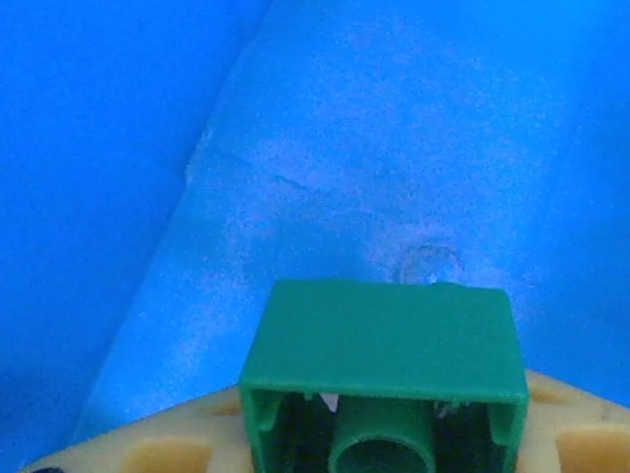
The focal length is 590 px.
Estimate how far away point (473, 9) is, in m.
0.15
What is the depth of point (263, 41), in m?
0.14
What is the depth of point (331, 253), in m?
0.14
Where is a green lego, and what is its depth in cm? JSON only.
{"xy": [410, 460], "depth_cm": 7.5}
